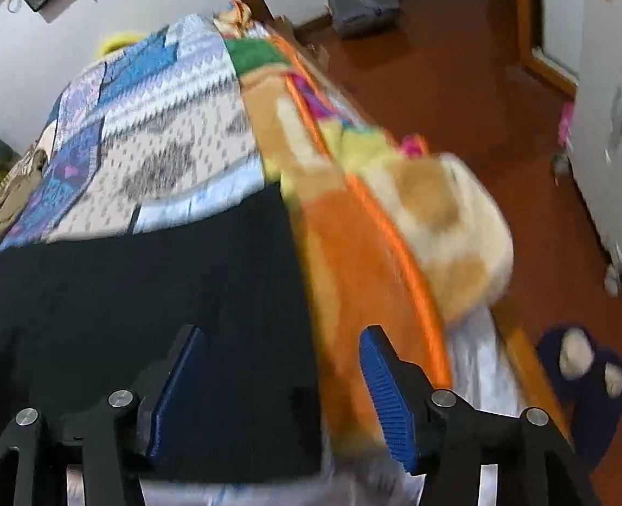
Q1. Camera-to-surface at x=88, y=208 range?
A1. 11.9 inches

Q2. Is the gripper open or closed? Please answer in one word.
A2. Open

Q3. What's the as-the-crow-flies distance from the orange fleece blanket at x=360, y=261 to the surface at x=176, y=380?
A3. 5.1 inches

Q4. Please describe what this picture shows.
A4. A black two-fingered gripper with blue pads is positioned over a bed or similar surface covered with a black cloth, a patchwork textile and a multicoloured fleecy blanket, beside a reddish-brown floor.

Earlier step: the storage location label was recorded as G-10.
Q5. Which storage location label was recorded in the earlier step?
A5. Label G-10

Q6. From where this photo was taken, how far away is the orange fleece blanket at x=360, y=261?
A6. 7.5 inches

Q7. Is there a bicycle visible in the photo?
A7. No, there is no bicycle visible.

